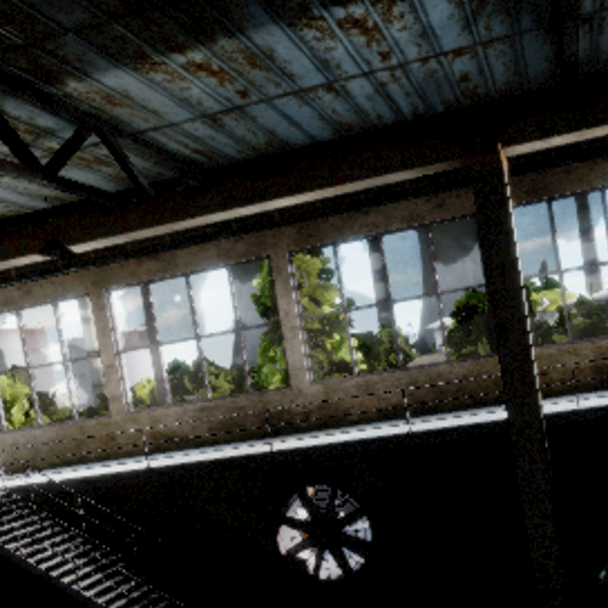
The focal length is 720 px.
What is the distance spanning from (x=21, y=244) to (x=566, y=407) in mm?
9116

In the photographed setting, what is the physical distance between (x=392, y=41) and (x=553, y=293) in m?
18.7

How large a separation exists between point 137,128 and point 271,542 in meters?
7.92

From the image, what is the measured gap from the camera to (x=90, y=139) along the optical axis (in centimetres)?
1289

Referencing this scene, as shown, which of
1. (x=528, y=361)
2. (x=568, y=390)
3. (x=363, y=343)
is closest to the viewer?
(x=528, y=361)

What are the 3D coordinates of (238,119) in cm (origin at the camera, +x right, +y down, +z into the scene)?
(-97, -296, 1269)

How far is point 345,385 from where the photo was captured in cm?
1375

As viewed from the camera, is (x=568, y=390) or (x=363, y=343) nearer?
(x=568, y=390)

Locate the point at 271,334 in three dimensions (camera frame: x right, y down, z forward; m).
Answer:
(-1.17, 1.45, 31.15)

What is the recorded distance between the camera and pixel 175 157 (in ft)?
45.8

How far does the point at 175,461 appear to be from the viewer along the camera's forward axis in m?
12.7

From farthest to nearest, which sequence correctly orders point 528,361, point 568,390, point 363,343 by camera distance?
point 363,343 → point 568,390 → point 528,361

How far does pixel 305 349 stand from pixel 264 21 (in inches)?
249

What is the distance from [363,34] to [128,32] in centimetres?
299

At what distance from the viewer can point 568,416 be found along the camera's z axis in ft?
32.7

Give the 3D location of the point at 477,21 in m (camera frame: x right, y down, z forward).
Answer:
(2.45, -3.81, 10.14)

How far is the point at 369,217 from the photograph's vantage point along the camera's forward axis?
13717 mm

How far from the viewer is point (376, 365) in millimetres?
32283

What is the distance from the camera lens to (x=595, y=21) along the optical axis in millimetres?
10446

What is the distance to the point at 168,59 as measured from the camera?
1041 centimetres

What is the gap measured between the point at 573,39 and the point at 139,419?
11.1 m

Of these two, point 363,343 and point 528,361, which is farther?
point 363,343
